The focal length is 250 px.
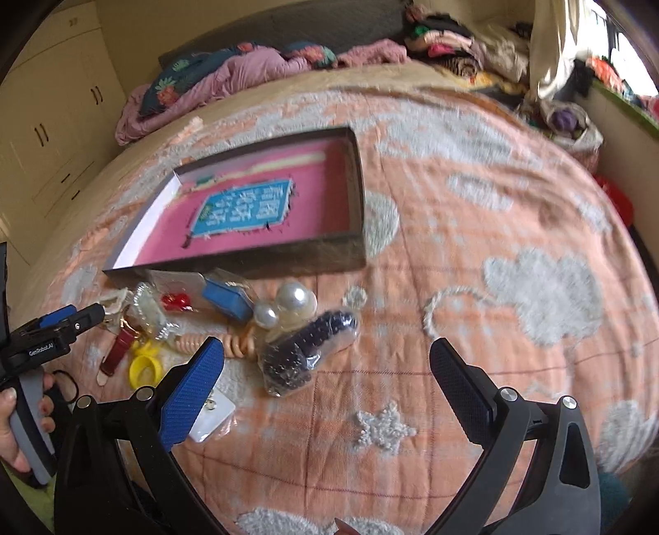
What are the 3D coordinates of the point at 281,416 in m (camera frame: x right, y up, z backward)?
(-0.030, -0.096, -0.144)

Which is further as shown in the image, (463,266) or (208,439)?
(463,266)

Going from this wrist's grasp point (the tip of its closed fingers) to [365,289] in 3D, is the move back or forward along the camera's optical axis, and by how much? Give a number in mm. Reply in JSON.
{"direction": "forward", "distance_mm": 58}

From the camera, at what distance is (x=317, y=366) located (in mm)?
162

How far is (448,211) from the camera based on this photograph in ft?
0.711

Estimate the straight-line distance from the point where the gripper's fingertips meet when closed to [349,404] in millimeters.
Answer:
50

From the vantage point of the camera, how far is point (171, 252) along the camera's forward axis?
0.260 m

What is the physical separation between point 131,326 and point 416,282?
0.258 metres

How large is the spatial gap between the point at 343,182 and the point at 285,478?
285 millimetres

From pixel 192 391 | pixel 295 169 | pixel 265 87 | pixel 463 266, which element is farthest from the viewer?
pixel 265 87

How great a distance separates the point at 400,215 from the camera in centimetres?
22.4

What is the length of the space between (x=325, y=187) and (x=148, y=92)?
158.0 cm

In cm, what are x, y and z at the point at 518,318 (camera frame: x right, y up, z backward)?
(14.2, -3.6, -14.5)

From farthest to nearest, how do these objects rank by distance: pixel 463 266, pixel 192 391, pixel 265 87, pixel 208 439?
1. pixel 265 87
2. pixel 463 266
3. pixel 208 439
4. pixel 192 391

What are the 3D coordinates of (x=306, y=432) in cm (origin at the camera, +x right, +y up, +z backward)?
(-1.3, -10.2, -13.4)

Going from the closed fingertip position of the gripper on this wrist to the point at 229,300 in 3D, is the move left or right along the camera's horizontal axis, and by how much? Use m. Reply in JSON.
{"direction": "left", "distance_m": 0.068}

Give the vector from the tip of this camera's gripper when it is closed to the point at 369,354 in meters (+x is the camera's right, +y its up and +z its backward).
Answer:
(0.027, -0.019, -0.029)

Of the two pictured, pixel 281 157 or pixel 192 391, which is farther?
pixel 281 157

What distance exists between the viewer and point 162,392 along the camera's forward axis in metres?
0.066

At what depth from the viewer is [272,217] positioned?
258 millimetres

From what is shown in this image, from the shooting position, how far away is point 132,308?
184 mm

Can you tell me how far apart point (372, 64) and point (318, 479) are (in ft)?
5.007

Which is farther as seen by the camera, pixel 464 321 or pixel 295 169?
pixel 295 169

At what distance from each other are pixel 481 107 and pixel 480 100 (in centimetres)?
2.9

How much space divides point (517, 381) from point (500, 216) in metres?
0.159

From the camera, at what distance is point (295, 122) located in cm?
46.5

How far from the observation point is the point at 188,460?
0.127m
